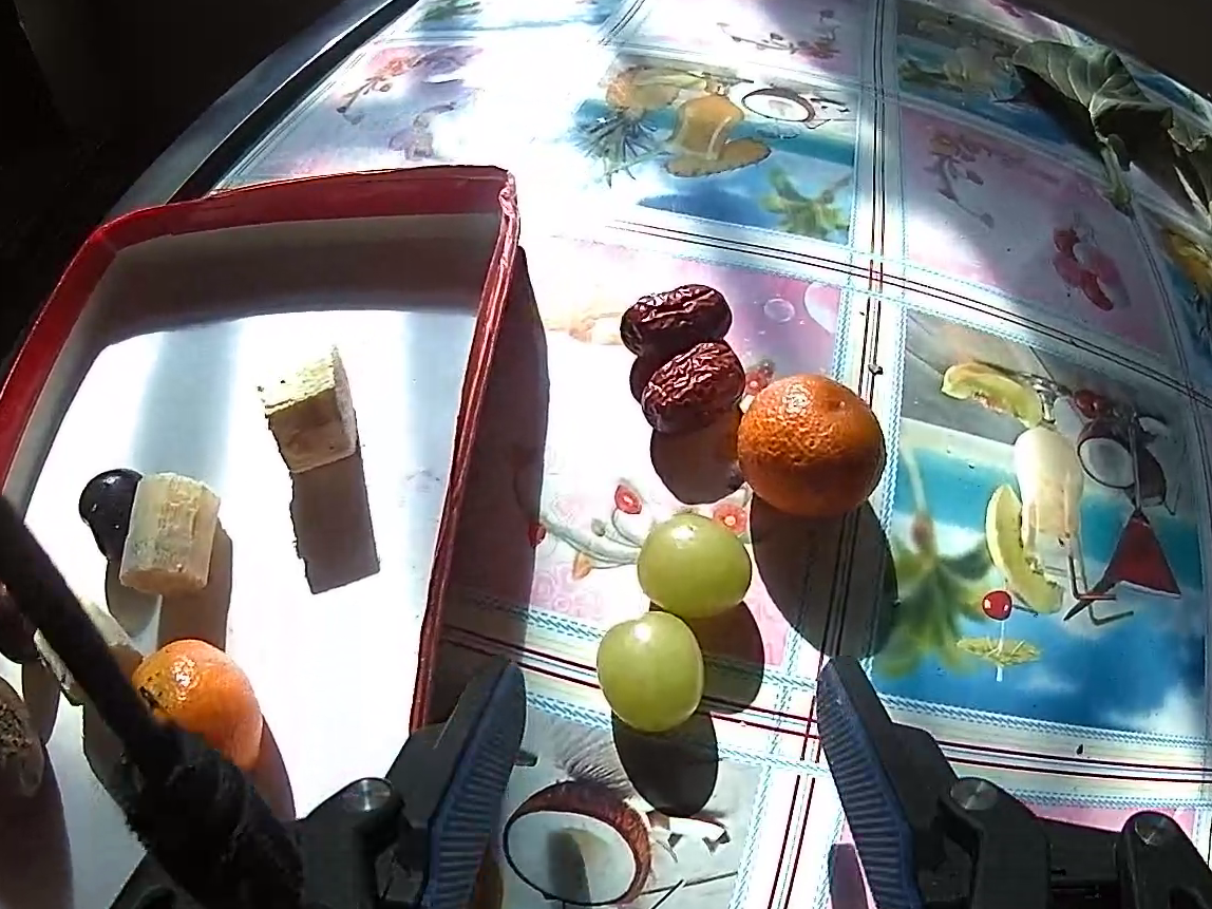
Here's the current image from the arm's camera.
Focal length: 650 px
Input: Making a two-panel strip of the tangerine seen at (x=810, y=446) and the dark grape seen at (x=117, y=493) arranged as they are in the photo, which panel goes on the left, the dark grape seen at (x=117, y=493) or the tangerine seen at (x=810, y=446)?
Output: The dark grape.
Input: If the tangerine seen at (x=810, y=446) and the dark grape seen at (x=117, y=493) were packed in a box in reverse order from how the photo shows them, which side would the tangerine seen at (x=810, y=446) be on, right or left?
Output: Left.
